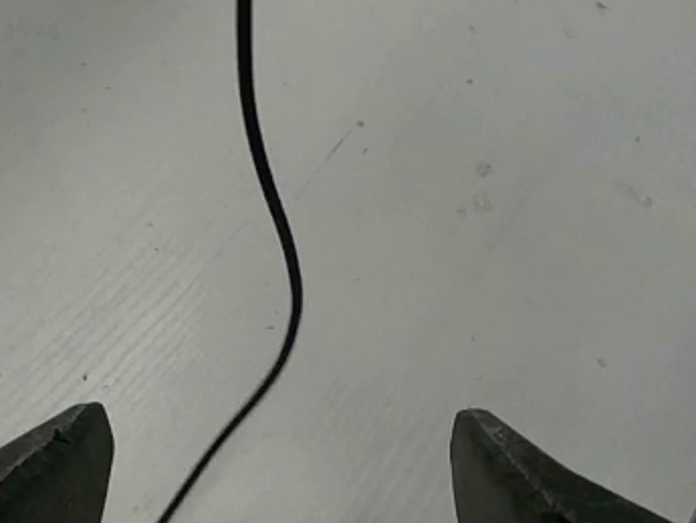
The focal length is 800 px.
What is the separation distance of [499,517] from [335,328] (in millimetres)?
142

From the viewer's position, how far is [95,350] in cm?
24.4

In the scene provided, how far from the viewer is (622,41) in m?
0.322

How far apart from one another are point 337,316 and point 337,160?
6.4 centimetres

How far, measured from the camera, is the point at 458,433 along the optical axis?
0.144m

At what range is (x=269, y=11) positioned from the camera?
0.331m

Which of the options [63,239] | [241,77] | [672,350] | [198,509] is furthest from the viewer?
[241,77]

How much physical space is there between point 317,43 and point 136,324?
0.139 metres

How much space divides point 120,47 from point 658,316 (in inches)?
8.83

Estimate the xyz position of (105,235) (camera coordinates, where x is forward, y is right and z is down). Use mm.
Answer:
(269, -83, -9)

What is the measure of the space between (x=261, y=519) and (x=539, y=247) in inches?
5.02

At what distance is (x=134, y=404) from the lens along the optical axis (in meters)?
0.234

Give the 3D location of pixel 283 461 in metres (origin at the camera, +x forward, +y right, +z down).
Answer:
(0.225, -0.019, 0.058)

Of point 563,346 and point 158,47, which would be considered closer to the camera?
point 563,346

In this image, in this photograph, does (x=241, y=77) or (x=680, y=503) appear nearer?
(x=680, y=503)

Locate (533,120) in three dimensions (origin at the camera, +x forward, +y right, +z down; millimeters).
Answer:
(299, 67, -51)

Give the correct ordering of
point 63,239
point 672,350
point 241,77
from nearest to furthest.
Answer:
point 672,350 → point 63,239 → point 241,77

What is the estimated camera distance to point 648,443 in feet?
0.756

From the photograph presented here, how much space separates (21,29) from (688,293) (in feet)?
0.894

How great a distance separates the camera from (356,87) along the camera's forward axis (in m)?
0.308

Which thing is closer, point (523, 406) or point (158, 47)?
point (523, 406)

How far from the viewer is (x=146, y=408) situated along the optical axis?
23.3 centimetres

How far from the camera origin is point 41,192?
0.279 meters
